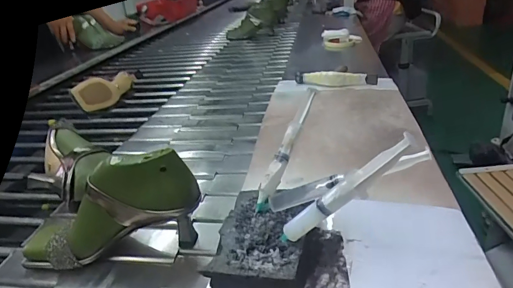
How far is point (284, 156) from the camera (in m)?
0.398
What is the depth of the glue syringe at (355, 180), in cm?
30.9
